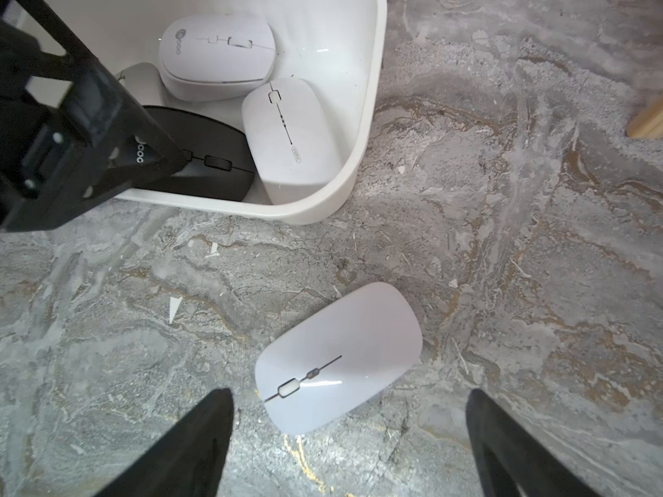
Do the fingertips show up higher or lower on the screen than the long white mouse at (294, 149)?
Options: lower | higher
lower
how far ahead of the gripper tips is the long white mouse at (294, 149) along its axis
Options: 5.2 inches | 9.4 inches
5.2 inches
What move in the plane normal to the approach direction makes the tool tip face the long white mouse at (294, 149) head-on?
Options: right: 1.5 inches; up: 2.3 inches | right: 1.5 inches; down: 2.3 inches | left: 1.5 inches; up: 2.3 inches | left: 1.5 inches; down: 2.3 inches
left: 1.5 inches; up: 2.3 inches
